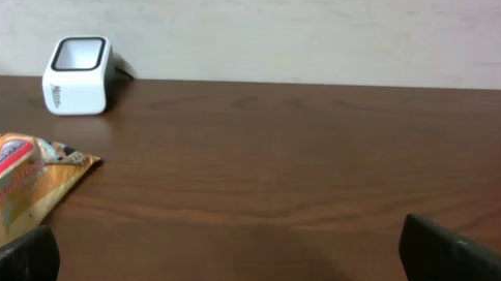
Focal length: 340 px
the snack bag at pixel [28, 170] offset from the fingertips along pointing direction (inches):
7.6
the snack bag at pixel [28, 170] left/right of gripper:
left
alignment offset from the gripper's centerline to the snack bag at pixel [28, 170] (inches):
7.1 left; 3.6 down
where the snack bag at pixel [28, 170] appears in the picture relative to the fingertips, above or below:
above
